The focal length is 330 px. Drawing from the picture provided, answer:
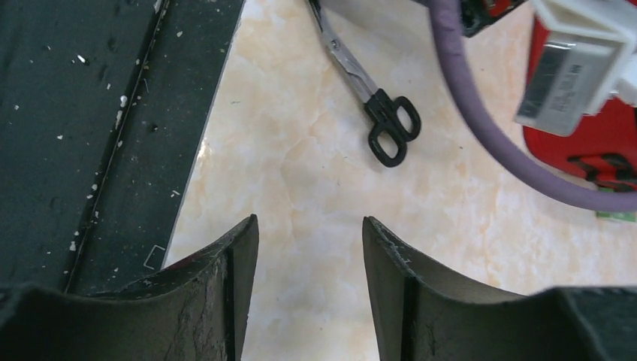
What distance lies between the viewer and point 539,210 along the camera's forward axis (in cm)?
33.4

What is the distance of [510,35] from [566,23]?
0.774 ft

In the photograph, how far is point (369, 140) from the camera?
0.23 meters

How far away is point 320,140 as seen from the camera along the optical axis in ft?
0.72

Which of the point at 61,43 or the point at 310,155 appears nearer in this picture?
the point at 61,43

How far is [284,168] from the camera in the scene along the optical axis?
208 millimetres

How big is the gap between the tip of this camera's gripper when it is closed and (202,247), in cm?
7.3

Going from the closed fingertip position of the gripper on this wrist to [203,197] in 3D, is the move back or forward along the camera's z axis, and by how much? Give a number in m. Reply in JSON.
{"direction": "forward", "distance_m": 0.036}

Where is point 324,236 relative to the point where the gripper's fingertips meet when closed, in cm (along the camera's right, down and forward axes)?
(0.8, 1.6, 7.1)

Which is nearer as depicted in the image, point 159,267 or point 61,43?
point 61,43

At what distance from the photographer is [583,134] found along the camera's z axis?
28.1 cm

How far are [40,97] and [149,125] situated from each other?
0.05m

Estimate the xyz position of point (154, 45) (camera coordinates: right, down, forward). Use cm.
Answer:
(-9.6, -8.0, 18.9)

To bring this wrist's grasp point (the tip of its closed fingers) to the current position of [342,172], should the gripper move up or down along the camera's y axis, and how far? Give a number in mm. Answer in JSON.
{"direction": "up", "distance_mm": 28}

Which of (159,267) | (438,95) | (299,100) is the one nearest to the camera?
(159,267)

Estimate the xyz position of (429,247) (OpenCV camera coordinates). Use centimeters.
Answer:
(9.0, 5.2, 26.3)

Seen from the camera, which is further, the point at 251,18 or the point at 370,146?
the point at 370,146

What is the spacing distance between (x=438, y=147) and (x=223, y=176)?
17.6 centimetres

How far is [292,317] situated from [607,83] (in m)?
0.20

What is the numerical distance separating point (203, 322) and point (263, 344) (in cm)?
13.9

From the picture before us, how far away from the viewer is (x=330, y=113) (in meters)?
0.22

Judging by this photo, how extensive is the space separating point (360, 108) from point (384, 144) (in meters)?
0.03

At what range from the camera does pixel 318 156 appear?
21.9cm

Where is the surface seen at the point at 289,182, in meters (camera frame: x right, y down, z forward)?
(-0.019, 0.000, 0.209)

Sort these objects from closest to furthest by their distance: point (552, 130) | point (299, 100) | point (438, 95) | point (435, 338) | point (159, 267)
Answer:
point (435, 338) < point (552, 130) < point (159, 267) < point (299, 100) < point (438, 95)

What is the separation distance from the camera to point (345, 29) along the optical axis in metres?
0.23

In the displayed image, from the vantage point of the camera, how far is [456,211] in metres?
0.28
